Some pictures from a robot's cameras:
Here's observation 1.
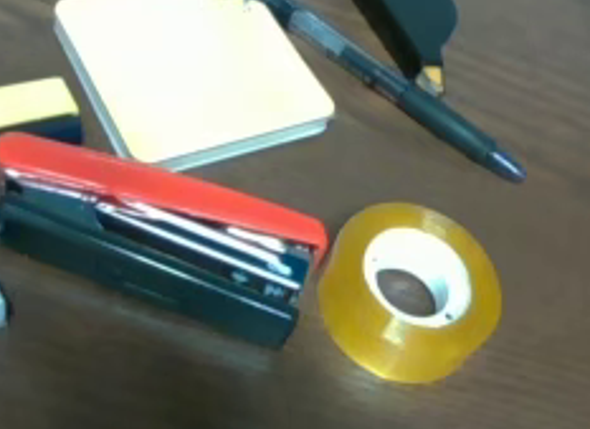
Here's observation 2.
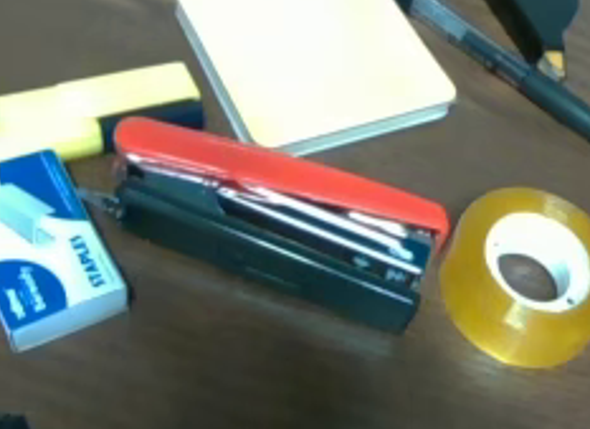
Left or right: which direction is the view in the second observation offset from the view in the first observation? left
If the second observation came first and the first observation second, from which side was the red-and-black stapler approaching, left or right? right
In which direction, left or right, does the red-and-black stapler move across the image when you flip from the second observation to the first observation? left
